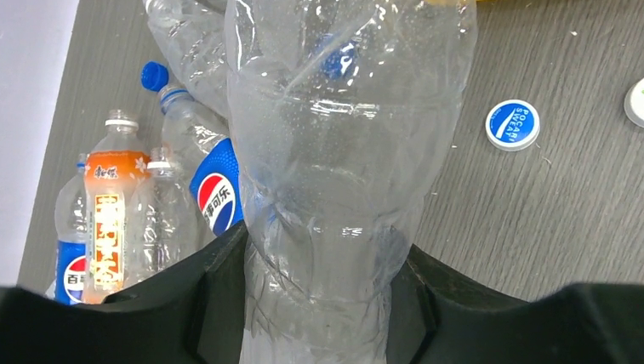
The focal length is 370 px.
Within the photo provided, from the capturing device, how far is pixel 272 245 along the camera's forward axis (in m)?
0.092

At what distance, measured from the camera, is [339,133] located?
0.072 metres

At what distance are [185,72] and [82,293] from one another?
9.27 inches

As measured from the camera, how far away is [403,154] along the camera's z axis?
7.5cm

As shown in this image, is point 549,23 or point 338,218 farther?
point 549,23

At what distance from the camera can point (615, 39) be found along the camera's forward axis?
21.2 centimetres

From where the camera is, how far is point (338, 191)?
7.7 cm

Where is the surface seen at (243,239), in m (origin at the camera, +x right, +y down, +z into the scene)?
(-0.027, 0.020, 0.126)

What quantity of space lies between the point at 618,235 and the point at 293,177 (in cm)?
21.8

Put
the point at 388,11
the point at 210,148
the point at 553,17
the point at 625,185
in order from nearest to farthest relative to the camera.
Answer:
1. the point at 388,11
2. the point at 625,185
3. the point at 553,17
4. the point at 210,148

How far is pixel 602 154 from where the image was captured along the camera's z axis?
0.212 metres

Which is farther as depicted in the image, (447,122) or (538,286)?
(538,286)

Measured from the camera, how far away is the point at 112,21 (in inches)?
17.74

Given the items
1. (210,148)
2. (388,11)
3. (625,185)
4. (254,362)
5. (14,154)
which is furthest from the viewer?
(14,154)

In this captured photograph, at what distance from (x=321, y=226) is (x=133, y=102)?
0.418m

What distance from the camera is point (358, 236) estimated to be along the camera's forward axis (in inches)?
3.23

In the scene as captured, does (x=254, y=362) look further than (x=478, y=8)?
No

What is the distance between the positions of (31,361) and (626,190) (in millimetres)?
263

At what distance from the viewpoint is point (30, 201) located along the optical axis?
1.763 feet

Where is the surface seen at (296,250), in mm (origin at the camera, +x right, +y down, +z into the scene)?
(-6, 16, 87)

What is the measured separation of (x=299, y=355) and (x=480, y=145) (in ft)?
0.630

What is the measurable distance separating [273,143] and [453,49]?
1.59 inches

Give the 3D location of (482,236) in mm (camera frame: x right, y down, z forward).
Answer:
(105, 36, 240)
